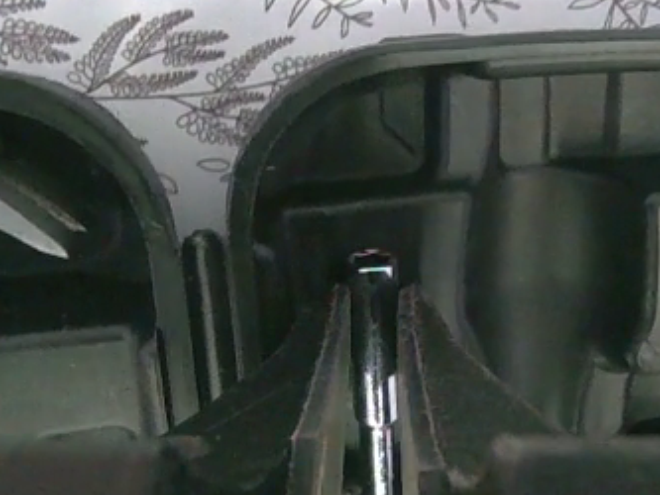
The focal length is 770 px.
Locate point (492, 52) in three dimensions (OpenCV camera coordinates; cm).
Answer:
(3.0, -3.6, 14.0)

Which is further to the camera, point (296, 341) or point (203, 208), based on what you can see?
point (203, 208)

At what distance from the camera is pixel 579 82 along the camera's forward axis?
0.15 meters

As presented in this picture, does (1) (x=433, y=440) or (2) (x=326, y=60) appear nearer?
(1) (x=433, y=440)

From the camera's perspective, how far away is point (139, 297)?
0.15 m

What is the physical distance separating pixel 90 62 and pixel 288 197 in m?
0.04

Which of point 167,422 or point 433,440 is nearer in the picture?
point 433,440

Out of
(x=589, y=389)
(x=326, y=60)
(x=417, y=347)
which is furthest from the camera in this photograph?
(x=589, y=389)

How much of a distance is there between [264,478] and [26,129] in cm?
9.9

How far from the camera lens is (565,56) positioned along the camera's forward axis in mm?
141

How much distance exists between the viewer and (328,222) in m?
0.15

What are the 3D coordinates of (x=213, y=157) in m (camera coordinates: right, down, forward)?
(-0.022, -0.017, 0.149)

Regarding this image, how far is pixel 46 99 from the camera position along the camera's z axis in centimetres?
12.6

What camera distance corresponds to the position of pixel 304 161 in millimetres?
148

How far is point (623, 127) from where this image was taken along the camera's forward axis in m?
0.15

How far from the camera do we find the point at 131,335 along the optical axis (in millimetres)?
142

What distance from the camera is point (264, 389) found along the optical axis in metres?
0.10

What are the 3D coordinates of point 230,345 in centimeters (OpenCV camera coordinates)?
(-1.9, 1.9, 15.1)

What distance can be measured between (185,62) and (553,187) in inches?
2.96

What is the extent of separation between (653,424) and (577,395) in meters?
0.02

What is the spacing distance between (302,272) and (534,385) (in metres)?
0.06

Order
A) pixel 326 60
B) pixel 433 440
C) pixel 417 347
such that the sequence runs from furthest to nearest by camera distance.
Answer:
pixel 326 60 → pixel 417 347 → pixel 433 440
